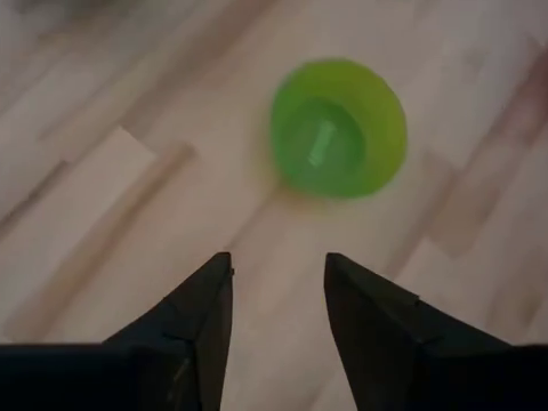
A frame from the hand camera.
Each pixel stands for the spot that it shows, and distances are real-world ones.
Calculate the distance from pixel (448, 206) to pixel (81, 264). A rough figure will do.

33 centimeters

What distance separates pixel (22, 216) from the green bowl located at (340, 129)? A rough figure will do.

28 centimeters

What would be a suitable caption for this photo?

A gripper reaches towards a round green bowl seen from above.

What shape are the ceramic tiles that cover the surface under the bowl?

The surface isn't tiled; it has a pattern of wooden planks.

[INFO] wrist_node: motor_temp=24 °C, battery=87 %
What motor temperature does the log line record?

The log line records a motor temperature of 24 °C.

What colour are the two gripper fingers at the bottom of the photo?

The gripper fingers are black.

